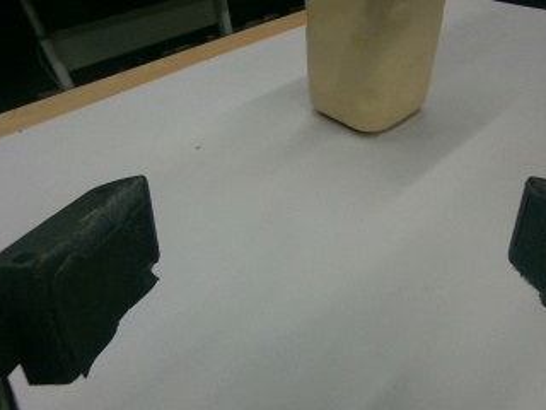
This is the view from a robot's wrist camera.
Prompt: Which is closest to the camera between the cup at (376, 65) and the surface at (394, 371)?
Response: The surface at (394, 371)

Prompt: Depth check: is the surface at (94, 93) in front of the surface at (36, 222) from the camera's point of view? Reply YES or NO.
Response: NO

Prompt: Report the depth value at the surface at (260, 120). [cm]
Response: Approximately 32.6 centimetres

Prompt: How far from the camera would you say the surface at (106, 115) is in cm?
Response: Approximately 35.4 centimetres

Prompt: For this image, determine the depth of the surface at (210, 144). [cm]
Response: Approximately 30.5 centimetres

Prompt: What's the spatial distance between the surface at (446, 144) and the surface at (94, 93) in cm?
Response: Approximately 37.4 centimetres

